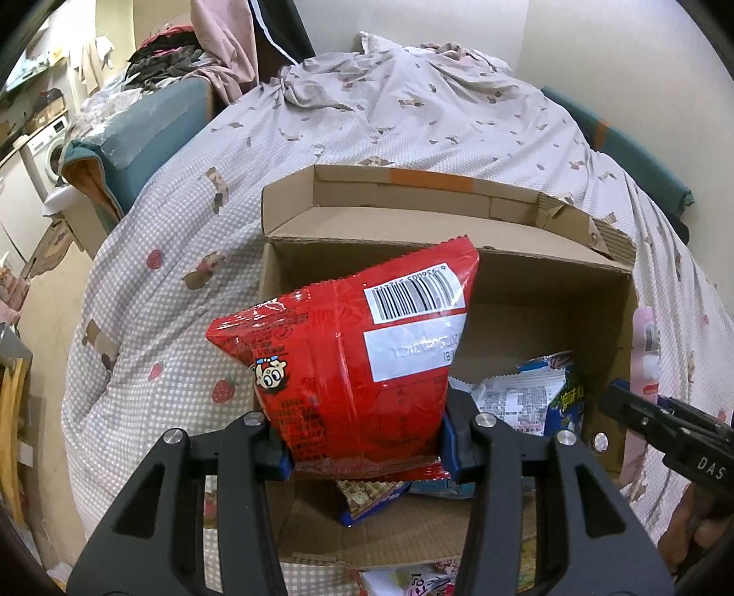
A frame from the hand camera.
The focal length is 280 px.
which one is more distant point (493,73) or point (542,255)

Point (493,73)

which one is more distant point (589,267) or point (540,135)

Point (540,135)

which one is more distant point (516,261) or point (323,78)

Point (323,78)

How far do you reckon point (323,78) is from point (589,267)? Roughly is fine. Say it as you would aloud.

Ninety-eight centimetres

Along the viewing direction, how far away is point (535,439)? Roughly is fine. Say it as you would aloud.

Seven centimetres

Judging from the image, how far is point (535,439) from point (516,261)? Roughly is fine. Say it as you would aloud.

Twelve centimetres

